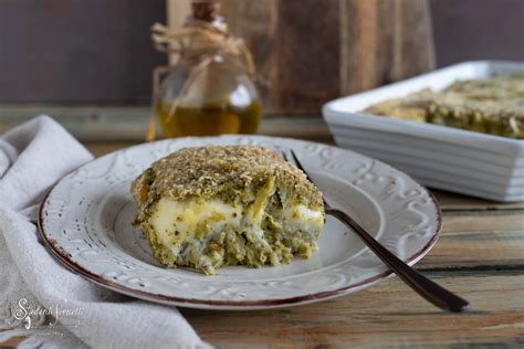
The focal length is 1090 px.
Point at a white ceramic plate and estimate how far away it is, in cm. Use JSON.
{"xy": [315, 278], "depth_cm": 61.0}
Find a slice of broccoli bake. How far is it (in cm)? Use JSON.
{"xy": [227, 208], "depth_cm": 63.7}
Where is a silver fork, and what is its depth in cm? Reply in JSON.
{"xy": [391, 260], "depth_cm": 60.2}
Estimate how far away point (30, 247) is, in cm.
62.1
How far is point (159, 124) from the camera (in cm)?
89.4
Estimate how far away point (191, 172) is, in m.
0.652
